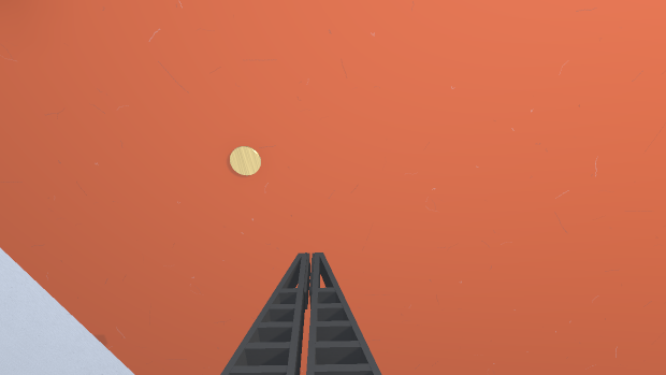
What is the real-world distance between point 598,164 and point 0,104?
42.0 centimetres

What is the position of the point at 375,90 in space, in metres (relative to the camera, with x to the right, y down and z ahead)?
(0.028, -0.064, 0.230)

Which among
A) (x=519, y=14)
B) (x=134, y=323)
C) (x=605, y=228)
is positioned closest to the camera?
(x=519, y=14)

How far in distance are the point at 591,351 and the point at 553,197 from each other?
0.631ft

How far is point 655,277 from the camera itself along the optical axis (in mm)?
300

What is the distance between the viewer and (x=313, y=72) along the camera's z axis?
225 millimetres

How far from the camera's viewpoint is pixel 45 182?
26.1cm

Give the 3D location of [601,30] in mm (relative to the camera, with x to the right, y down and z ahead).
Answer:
(164, -96, 213)

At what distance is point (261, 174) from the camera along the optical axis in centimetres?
25.8

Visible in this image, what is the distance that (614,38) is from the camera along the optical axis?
215 millimetres

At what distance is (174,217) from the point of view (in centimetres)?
27.4

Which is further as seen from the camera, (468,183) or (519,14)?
(468,183)

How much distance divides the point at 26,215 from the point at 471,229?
352 millimetres

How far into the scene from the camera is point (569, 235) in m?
0.281

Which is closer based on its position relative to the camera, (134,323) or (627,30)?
(627,30)

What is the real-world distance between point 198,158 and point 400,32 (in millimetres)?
162

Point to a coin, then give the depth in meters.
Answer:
(245, 160), 0.250 meters

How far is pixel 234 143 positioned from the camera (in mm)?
247
